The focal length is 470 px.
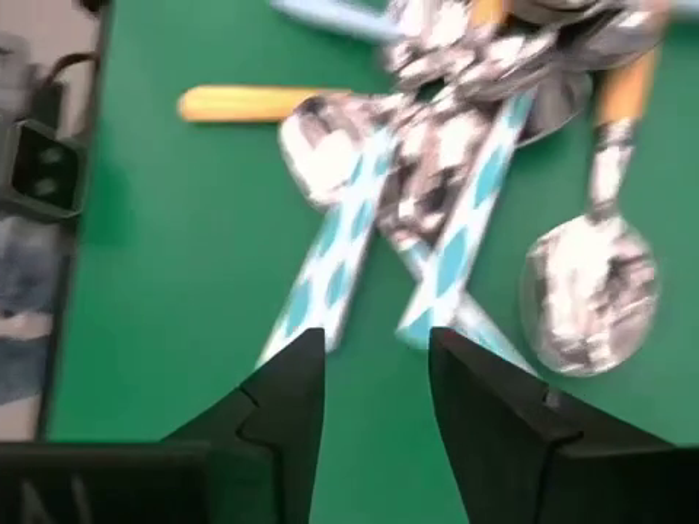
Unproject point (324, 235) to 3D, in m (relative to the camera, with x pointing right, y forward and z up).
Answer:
(-0.011, 0.204, 0.012)

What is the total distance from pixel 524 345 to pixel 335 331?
7.4cm

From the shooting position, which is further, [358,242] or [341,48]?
[341,48]

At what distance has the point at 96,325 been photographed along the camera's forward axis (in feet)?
0.797

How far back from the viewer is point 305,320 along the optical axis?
0.197 m

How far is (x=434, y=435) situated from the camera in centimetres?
18.2

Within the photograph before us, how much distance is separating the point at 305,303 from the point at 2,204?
0.168m

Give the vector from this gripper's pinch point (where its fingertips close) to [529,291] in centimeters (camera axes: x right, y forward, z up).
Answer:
(5.9, 6.4, 0.9)

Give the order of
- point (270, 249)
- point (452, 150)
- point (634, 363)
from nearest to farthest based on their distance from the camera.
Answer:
point (634, 363), point (452, 150), point (270, 249)

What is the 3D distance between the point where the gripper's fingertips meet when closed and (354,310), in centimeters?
9.4

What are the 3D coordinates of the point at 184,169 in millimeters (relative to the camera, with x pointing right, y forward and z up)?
(-88, 249, 49)

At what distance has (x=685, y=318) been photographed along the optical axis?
6.59 inches

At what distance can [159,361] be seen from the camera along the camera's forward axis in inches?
8.92

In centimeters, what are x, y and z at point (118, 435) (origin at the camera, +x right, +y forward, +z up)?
(-11.3, 22.4, -8.5)

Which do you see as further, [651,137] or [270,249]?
[270,249]

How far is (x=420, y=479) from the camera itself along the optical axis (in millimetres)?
180

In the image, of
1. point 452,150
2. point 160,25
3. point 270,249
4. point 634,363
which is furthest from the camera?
point 160,25

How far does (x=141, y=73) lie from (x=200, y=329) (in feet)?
0.532

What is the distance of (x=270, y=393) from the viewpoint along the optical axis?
0.071m

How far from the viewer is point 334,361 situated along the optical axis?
7.90 inches

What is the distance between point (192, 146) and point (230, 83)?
0.040 metres

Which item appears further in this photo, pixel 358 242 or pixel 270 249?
pixel 270 249

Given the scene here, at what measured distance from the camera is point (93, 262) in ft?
0.830

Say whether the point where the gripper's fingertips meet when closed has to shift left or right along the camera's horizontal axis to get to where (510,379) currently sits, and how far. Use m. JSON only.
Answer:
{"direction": "right", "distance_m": 0.020}

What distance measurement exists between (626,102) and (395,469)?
0.168 meters

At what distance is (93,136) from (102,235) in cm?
6.5

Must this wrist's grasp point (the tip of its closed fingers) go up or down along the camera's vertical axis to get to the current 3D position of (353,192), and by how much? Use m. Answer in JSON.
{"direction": "up", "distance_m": 0.050}
